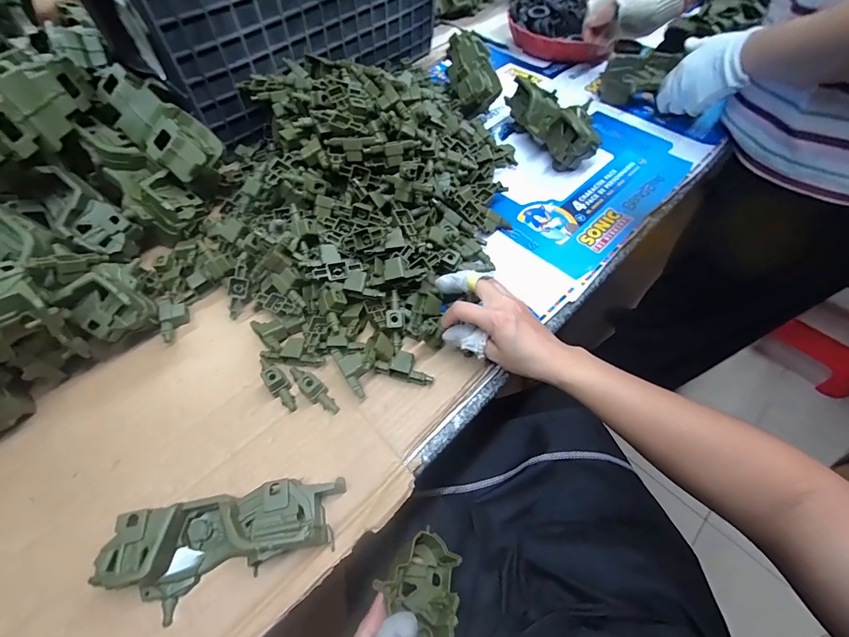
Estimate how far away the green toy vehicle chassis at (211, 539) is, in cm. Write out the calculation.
Edge pixels: (88, 581), (331, 529)
True span ~ 19.6 cm
Span in pixels = sqrt((331 - 88)**2 + (581 - 529)**2) = 249 px
Focal length ~ 370 px
Depth = focal length * true span / span in pixels = 370 * 19.6 / 249 = 29.1 cm
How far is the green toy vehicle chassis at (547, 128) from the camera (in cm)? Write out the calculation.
Edge pixels: (518, 75), (590, 157)
True span ~ 16.6 cm
Span in pixels = sqrt((590 - 518)**2 + (157 - 75)**2) = 109 px
Depth = focal length * true span / span in pixels = 370 * 16.6 / 109 = 56.3 cm
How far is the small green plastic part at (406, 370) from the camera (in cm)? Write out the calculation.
Edge pixels: (375, 360), (433, 379)
True span ~ 6.3 cm
Span in pixels = sqrt((433 - 375)**2 + (379 - 360)**2) = 61 px
Depth = focal length * true span / span in pixels = 370 * 6.3 / 61 = 38.2 cm
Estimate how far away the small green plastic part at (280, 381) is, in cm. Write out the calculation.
Edge pixels: (260, 358), (295, 410)
True span ~ 6.2 cm
Span in pixels = sqrt((295 - 260)**2 + (410 - 358)**2) = 63 px
Depth = focal length * true span / span in pixels = 370 * 6.2 / 63 = 36.4 cm
